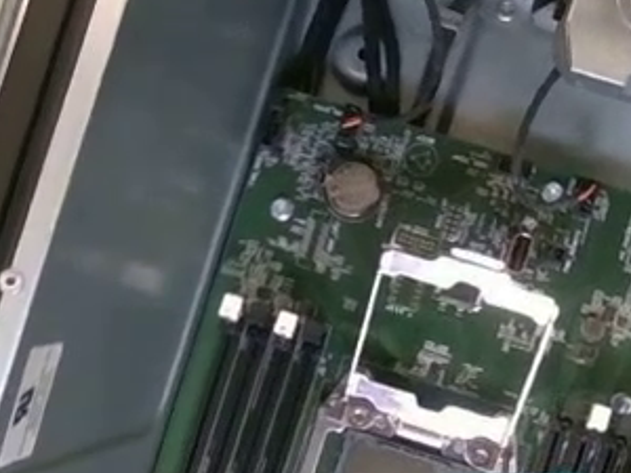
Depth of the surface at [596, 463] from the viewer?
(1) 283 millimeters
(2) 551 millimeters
1

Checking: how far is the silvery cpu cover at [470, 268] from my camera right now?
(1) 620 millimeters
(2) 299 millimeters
2

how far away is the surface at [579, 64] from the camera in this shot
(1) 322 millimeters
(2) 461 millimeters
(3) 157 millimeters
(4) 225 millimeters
4

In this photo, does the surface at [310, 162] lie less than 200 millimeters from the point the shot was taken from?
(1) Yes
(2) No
2

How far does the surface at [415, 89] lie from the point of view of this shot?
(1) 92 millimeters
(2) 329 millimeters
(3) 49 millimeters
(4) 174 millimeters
2

